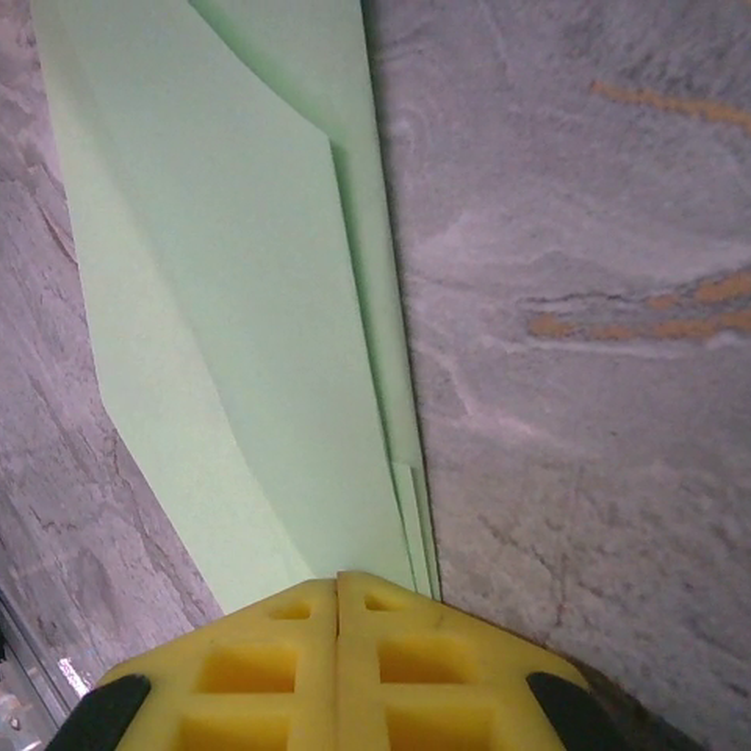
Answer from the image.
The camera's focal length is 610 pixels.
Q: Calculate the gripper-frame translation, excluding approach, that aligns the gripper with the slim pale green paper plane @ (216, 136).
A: 1.8cm left, then 6.5cm up
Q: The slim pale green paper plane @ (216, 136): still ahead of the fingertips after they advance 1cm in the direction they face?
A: yes
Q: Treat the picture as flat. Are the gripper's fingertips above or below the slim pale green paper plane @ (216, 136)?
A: below
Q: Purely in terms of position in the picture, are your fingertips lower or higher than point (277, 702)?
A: higher
